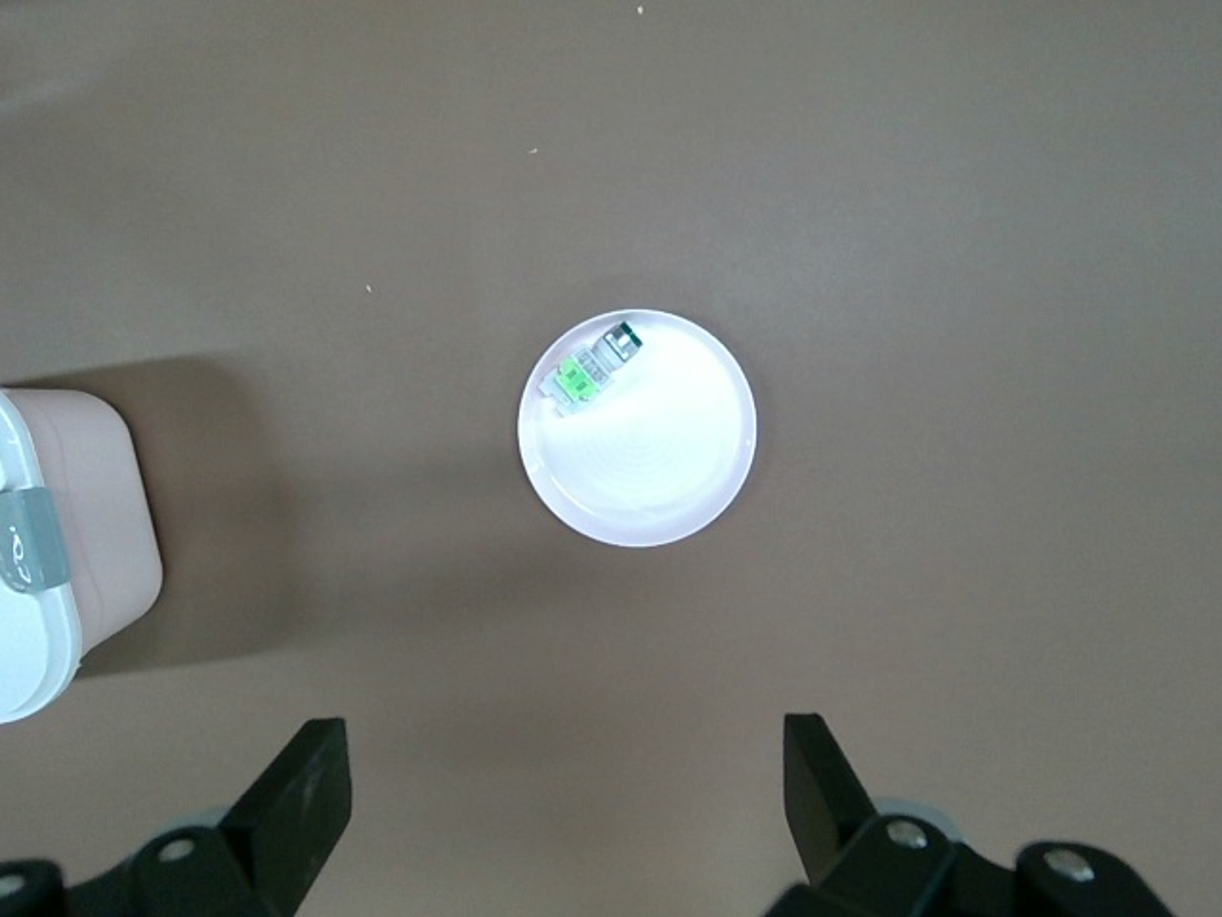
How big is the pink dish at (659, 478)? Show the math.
Physical span ≈ 18.5 cm
Edges: (518, 428), (757, 428)
Span in pixels = 757 - 518 = 239 px
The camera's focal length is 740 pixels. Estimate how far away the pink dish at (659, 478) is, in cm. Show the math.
Distance from the camera = focal length · physical span / span in pixels = 740 · 18.5 / 239 = 57.3 cm
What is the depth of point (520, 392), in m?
0.588
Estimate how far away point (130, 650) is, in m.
0.634
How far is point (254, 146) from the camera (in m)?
0.572
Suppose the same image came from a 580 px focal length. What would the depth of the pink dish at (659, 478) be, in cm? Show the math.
Distance from the camera = focal length · physical span / span in pixels = 580 · 18.5 / 239 = 44.9 cm
